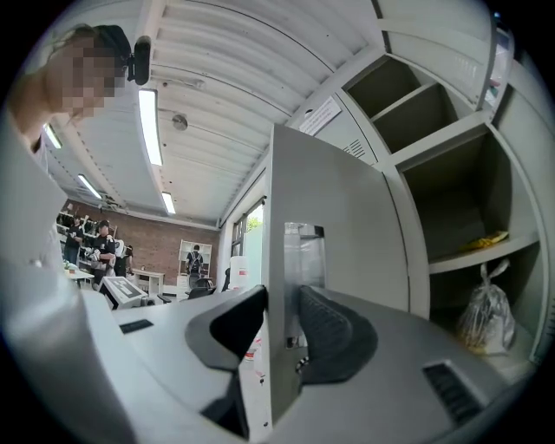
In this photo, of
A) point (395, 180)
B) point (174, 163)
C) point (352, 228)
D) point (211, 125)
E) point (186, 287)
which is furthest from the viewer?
point (186, 287)

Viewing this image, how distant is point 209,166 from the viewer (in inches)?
83.73

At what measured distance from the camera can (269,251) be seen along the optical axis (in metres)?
0.110

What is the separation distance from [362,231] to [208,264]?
16.169 ft

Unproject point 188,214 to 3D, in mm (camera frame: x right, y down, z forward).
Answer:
(-3211, -290, 4017)

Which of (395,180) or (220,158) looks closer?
(395,180)

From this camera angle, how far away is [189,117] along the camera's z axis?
121.4 centimetres

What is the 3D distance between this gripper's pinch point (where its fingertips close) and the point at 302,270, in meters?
0.029

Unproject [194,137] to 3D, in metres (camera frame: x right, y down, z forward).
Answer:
(-1.264, -1.258, 1.520)

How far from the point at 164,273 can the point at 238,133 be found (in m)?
4.636

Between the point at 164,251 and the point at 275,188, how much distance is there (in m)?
5.205

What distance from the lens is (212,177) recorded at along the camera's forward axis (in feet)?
7.981

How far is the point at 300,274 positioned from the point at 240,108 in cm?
188.3

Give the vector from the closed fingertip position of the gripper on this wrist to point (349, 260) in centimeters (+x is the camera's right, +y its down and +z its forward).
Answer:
(7.9, -1.3, 2.0)

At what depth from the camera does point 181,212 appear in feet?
12.778

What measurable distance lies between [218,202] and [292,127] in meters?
2.847

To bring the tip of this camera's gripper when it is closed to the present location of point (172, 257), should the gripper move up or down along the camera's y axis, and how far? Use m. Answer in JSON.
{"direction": "down", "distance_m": 1.112}

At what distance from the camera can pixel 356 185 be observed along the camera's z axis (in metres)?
0.152

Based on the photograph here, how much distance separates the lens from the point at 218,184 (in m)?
2.665

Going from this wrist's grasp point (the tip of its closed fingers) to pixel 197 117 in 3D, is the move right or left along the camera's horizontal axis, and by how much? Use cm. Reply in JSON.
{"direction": "left", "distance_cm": 106.7}

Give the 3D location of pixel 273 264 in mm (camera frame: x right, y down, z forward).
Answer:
(-6, 35, 108)

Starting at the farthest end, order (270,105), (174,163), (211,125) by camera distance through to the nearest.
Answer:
(174,163) → (211,125) → (270,105)

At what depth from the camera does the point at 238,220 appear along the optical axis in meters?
3.986

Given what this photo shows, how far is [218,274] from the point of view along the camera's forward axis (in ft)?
12.606

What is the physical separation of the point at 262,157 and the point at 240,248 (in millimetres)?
2291

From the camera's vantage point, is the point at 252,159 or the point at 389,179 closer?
the point at 389,179

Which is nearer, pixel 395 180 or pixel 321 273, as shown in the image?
pixel 321 273
